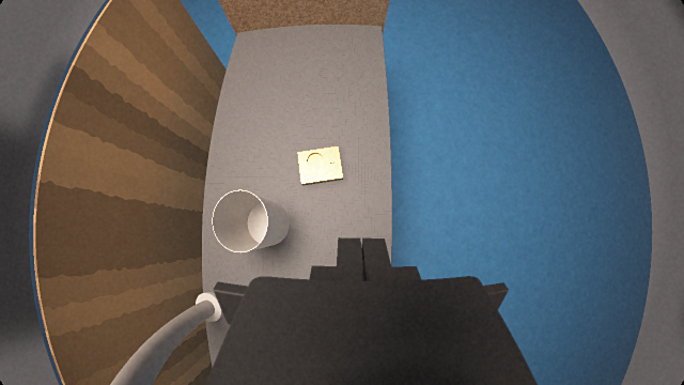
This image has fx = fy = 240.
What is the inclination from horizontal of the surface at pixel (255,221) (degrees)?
roughly 0°

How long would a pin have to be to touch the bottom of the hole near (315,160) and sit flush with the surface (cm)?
roughly 1.5 cm

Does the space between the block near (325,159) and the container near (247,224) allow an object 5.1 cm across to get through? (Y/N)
Y

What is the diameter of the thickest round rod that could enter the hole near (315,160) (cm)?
roughly 4.3 cm

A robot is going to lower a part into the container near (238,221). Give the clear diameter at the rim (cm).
roughly 11.9 cm

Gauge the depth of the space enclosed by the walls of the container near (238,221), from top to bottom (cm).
roughly 19.1 cm

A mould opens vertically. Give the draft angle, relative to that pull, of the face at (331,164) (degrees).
roughly 90°

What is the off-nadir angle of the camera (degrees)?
roughly 8°

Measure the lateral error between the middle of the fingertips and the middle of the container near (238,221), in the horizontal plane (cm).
roughly 20.9 cm

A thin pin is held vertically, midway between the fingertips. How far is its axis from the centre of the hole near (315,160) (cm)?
roughly 20.2 cm

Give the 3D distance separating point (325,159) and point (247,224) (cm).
roughly 27.3 cm

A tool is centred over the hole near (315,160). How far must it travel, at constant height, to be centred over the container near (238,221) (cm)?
roughly 20.9 cm

